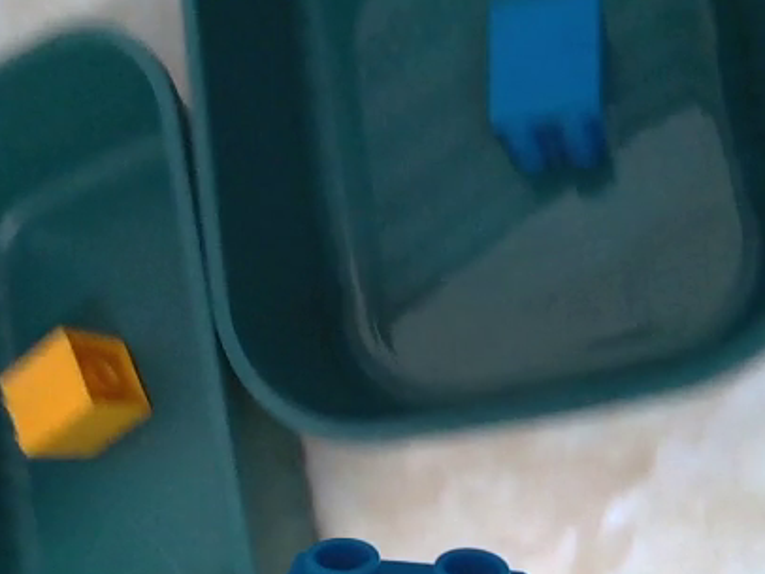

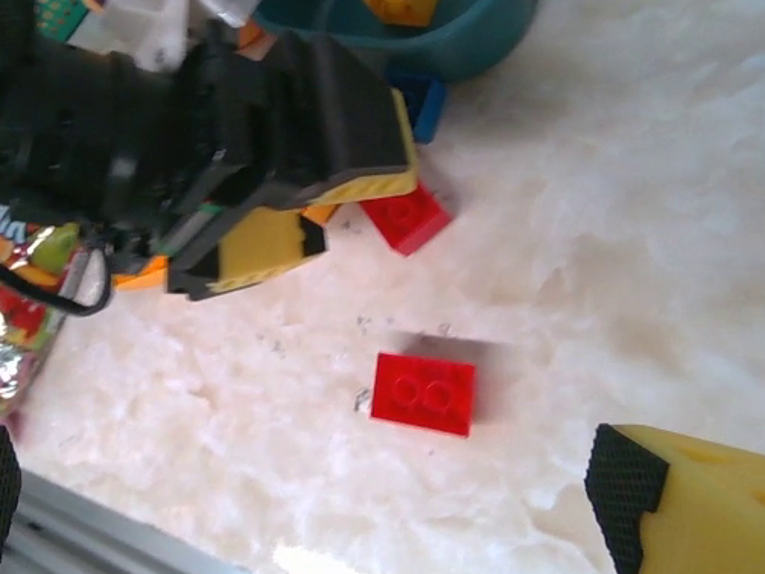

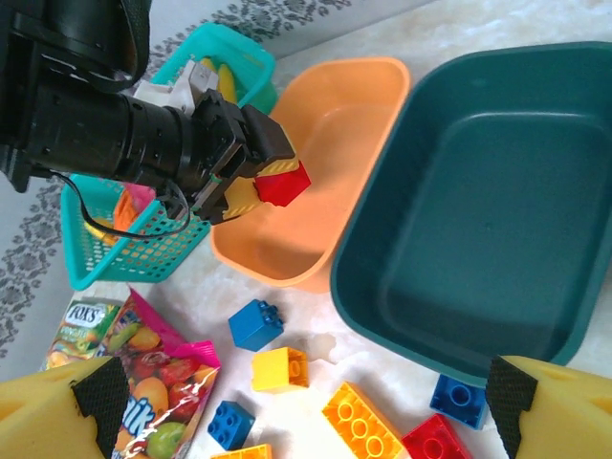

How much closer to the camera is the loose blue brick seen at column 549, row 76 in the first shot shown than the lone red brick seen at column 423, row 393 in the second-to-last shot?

0.062 metres

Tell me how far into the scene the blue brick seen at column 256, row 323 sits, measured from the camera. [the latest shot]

About 0.355 metres

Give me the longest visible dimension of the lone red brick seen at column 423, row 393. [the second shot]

About 0.048 metres

